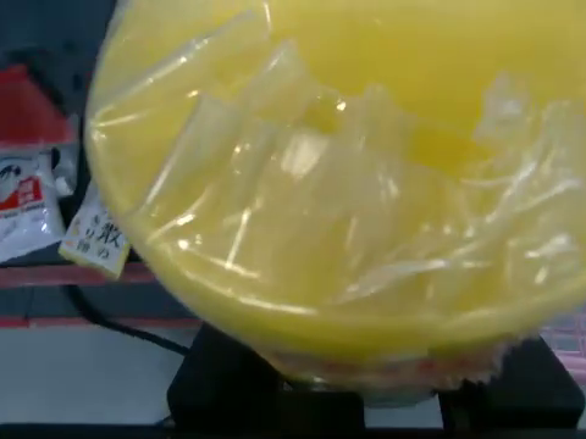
Depth estimate for the point at x=14, y=361, please. [cm] A rough figure will do.
Answer:
~122 centimeters
For my depth test, please say which of the point at x=44, y=28 and the point at x=115, y=317 is the farther object.
Answer:
the point at x=115, y=317
Estimate depth: the point at x=38, y=112. [cm] A rough figure will do.
Answer:
~71 centimeters
How far is the point at x=33, y=388 away from the point at x=57, y=85? [cm] A rough figure will do.
Answer:
~94 centimeters
Estimate the distance that separates the point at x=44, y=28 and the point at x=38, y=112. [cm] A rough figure will do.
Answer:
~19 centimeters
From the camera, how far is the point at x=12, y=316? [cm] A rough figure will do.
Answer:
~117 centimeters
Calculate the distance from the point at x=14, y=361 to the point at x=115, y=317. [cm] A rough figure will do.
Answer:
~40 centimeters
